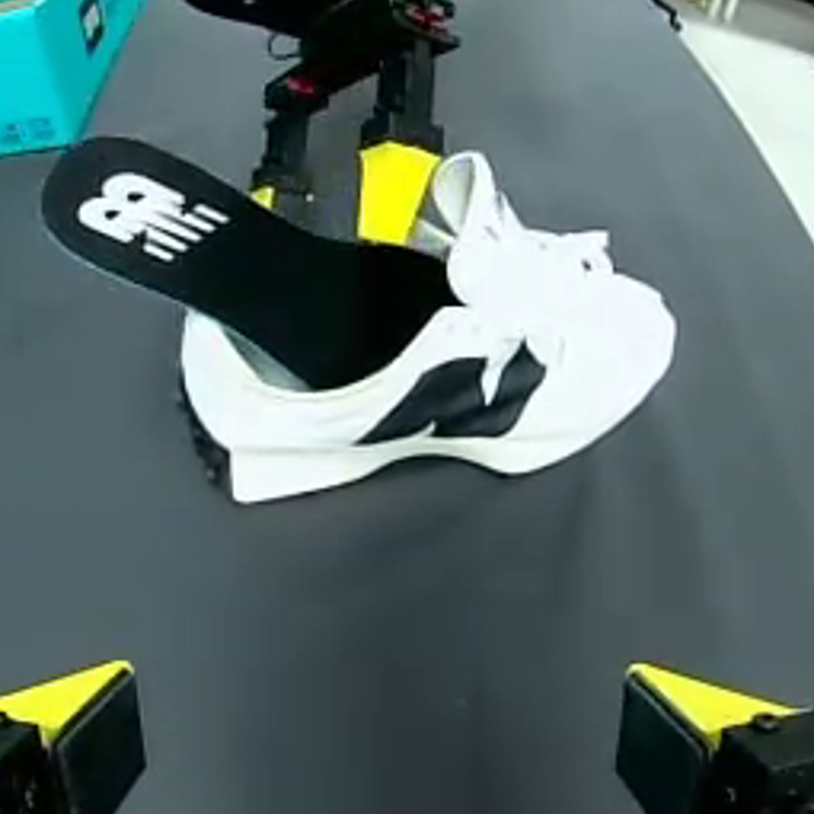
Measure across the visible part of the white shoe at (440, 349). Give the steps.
Physical span ≈ 24.5 cm
Edges: (226, 479), (603, 251)
Span in pixels = √((603 - 226)² + (479 - 251)²) = 441 px
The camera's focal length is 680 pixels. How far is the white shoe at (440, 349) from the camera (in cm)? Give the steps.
Distance = focal length · physical span / span in pixels = 680 · 24.5 / 441 = 37.8 cm
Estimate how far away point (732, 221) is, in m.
0.52
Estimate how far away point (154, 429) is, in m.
0.38
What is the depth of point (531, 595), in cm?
35.1
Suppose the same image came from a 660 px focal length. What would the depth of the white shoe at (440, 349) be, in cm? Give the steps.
Distance = focal length · physical span / span in pixels = 660 · 24.5 / 441 = 36.7 cm
